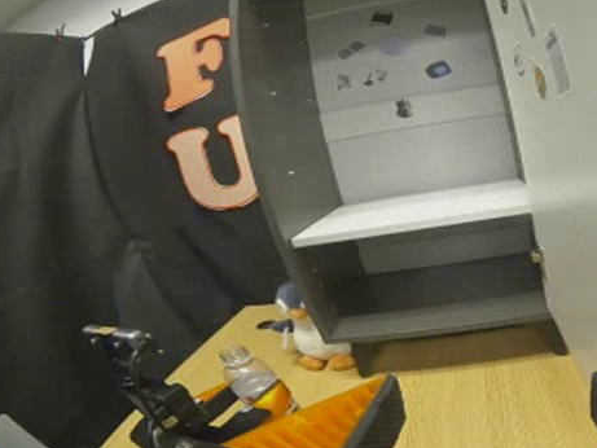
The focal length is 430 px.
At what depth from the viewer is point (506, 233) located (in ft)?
2.83

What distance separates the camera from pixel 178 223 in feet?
4.65

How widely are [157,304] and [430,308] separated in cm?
106.3

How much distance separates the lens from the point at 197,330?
148.8cm

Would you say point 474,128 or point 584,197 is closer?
point 584,197

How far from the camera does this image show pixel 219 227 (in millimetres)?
1358

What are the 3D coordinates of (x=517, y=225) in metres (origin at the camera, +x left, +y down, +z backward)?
(-0.501, 0.005, -0.849)

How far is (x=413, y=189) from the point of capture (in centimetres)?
86.1

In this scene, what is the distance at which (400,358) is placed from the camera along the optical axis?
79.1 cm

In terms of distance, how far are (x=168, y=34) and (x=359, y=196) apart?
99.8 cm

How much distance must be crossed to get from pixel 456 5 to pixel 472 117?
0.29 metres

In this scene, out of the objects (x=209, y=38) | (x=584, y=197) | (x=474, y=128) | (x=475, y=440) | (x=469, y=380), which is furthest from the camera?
(x=209, y=38)

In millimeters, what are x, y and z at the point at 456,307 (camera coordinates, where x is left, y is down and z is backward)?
(-294, 184, -728)

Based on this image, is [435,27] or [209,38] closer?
[435,27]

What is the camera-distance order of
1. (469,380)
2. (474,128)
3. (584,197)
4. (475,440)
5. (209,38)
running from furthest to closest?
(209,38) → (474,128) → (469,380) → (475,440) → (584,197)

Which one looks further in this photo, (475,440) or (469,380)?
(469,380)

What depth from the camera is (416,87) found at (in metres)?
0.81

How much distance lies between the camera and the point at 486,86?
2.444 ft

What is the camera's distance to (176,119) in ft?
4.31

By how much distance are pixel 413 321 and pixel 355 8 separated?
77.3 cm

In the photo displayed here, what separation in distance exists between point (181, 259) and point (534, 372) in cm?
120.3

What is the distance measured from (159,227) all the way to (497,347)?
1.18 meters

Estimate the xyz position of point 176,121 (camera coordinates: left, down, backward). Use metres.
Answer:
(0.438, -0.368, -1.315)
